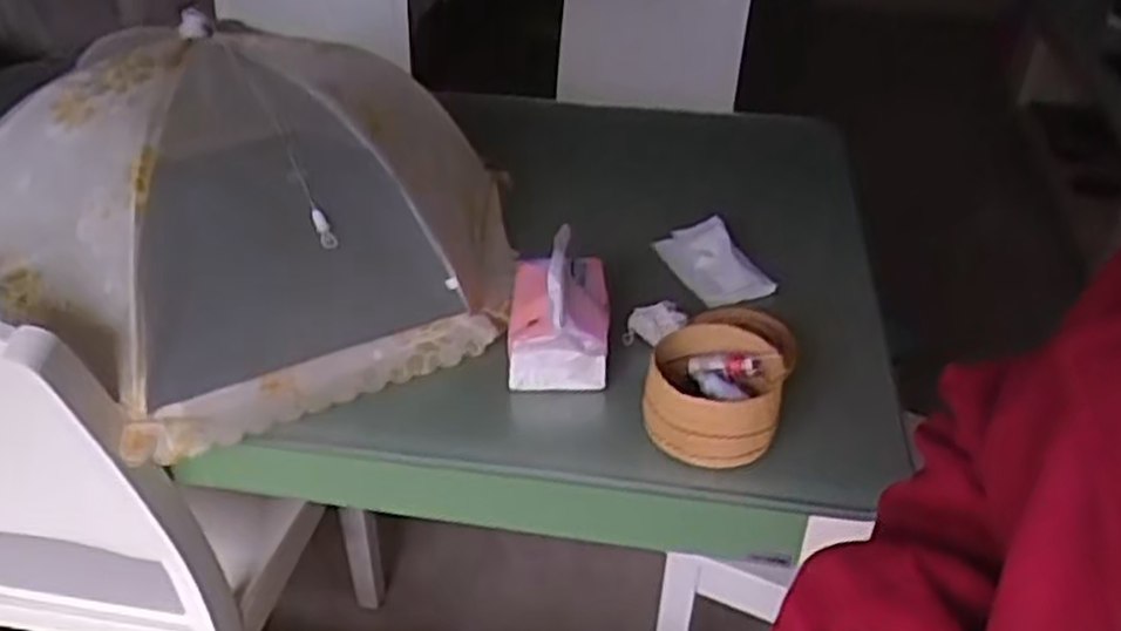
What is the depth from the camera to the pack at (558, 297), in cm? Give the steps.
Edges: (563, 224), (563, 391)
Actual span across the line of sight ≈ 15.7 cm
Span in the image = 391 − 224 = 167 px
Focal length ≈ 910 px
Distance from the camera = focal length × actual span ÷ span in the image = 910 × 15.7 ÷ 167 = 85.6 cm
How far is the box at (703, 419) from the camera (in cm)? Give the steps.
Edges: (719, 308), (719, 469)
Actual span across the line of sight ≈ 13.9 cm
Span in the image = 469 − 308 = 161 px
Distance from the camera = focal length × actual span ÷ span in the image = 910 × 13.9 ÷ 161 = 78.6 cm
